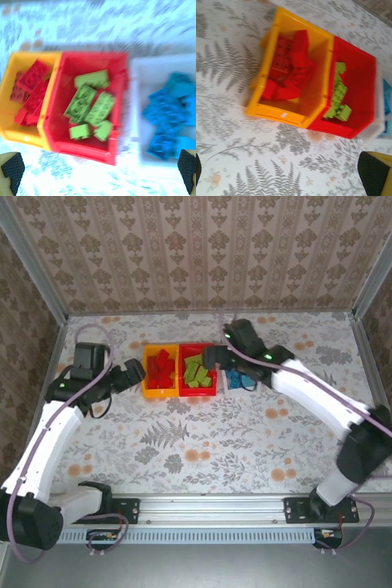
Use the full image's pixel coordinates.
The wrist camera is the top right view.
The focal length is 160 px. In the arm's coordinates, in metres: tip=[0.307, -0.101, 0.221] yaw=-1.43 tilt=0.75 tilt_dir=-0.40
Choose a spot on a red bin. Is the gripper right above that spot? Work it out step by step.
Red bin: at (360, 79)
Going straight down, the gripper lands at: (226, 140)
Error right in the picture ≈ 0.275 m
Error up in the picture ≈ 0.124 m
Picture right, in the arm's axes = (cos(yaw), sin(yaw)) = (cos(-1.43), sin(-1.43)) = (0.140, -0.990)
Picture up, in the arm's axes = (-sin(yaw), cos(yaw)) = (0.990, 0.140)
Move = error right * picture right + error up * picture up = 0.275 * (0.140, -0.990) + 0.124 * (0.990, 0.140) = (0.161, -0.255) m
Target = tip + move = (0.307, -0.101) + (0.161, -0.255) = (0.468, -0.356) m
Distance to move = sqrt(0.161^2 + (-0.255)^2) = 0.302 m
Lined up (within 0.02 m)? 0.302 >= 0.02, so no
